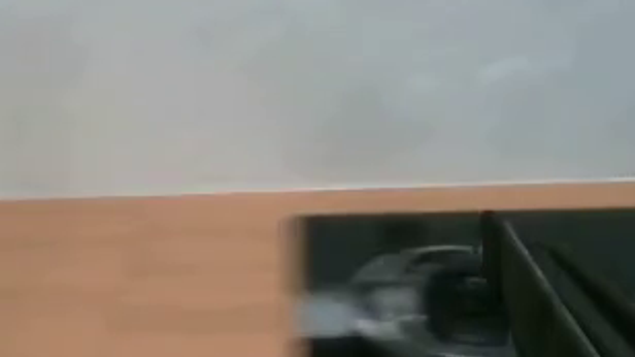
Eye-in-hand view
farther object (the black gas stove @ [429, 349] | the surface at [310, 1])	The surface at [310, 1].
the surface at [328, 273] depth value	736 mm.
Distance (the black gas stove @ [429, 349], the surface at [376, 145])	312 mm.
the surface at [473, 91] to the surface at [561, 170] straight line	163 mm.
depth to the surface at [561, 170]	911 mm.
